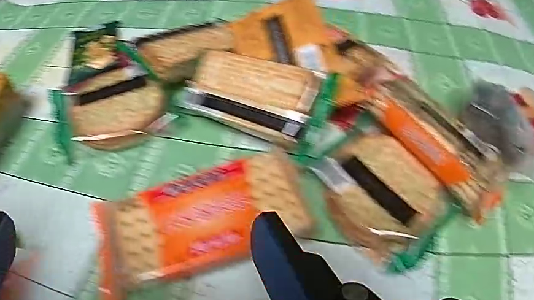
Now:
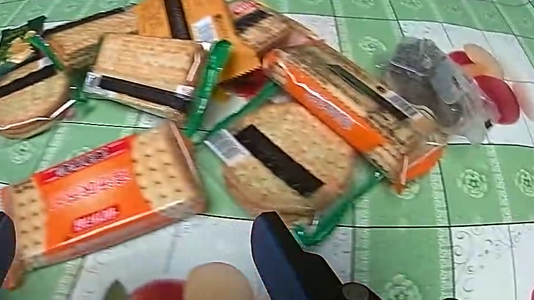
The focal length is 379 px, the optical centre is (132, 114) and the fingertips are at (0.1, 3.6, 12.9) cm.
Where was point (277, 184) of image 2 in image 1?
[381, 213]
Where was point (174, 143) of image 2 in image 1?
[287, 168]
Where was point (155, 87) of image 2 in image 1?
[265, 110]
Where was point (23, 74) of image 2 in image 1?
[110, 82]
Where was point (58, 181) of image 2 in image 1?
[170, 201]
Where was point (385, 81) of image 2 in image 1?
[463, 120]
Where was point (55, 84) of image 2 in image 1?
[148, 96]
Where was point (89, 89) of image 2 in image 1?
[188, 105]
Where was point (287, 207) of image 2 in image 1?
[388, 234]
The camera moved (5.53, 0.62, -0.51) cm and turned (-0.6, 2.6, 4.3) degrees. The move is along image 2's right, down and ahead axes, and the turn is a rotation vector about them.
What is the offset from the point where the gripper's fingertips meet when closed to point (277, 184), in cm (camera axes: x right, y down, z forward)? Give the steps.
In image 1: (381, 213)
Lens distortion: too large to triangulate
Estimated depth ≈ 17.7 cm
Right of the camera ≈ 7.2 cm
Down from the camera ≈ 3.5 cm
Offset = (right, down, depth) − fingertips = (7.2, 3.5, 17.7) − (0.1, 3.6, 12.9) = (7.1, -0.1, 4.8) cm
Would the fingertips close on that exact spot? no
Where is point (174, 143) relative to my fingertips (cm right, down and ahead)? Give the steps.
In image 1: (287, 168)
Lens distortion: too large to triangulate
Estimated depth ≈ 20.3 cm
Right of the camera = (x − centre x) × depth ÷ focal length = (174 − 132) × 20.3 ÷ 379 = 2.2 cm
Down from the camera = (y − centre y) × depth ÷ focal length = (143 − 114) × 20.3 ÷ 379 = 1.6 cm
Offset = (right, down, depth) − fingertips = (2.2, 1.6, 20.3) − (0.1, 3.6, 12.9) = (2.1, -2.0, 7.4) cm
Would the fingertips close on that exact spot? no
